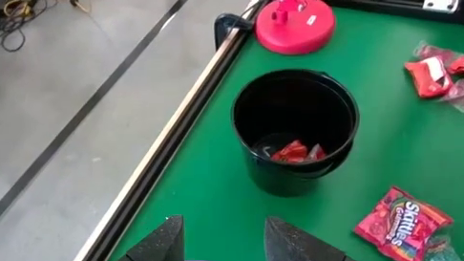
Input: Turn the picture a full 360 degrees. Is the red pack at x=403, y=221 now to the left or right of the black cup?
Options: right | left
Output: right
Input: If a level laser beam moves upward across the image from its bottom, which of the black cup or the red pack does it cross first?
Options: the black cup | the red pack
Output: the red pack
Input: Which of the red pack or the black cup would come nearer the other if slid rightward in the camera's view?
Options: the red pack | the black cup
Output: the black cup
